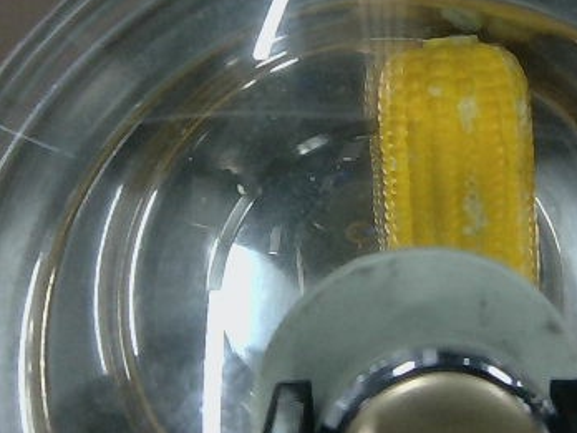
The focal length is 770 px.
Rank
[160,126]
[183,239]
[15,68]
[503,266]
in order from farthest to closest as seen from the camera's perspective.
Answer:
[183,239] > [160,126] > [15,68] > [503,266]

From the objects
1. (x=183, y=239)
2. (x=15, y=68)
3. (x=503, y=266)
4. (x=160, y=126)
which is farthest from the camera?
(x=183, y=239)

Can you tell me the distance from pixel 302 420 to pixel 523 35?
0.117 metres

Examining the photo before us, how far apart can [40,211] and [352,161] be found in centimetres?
9.0

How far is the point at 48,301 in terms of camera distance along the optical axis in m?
0.200

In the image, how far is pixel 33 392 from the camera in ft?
0.654

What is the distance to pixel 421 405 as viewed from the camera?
5.04 inches

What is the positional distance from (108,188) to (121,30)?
41 mm

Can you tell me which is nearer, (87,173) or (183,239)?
(87,173)

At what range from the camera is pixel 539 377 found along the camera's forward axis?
14.1 cm

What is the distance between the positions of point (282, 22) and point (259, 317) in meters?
0.090

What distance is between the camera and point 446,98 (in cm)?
22.8

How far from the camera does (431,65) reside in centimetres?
21.5

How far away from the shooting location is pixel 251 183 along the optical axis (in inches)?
9.01

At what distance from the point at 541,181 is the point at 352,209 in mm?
60

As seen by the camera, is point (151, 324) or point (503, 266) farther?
point (151, 324)

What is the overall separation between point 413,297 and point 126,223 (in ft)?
0.311

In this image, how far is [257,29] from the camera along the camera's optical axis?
19.4 centimetres

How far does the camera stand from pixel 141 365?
0.723 feet

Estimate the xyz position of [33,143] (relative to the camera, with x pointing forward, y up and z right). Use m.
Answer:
(0.186, 0.017, -0.059)

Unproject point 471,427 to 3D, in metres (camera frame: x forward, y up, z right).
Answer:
(0.129, -0.035, 0.030)

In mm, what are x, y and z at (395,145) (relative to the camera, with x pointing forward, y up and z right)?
(238, 22, 33)

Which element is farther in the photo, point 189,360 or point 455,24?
point 189,360
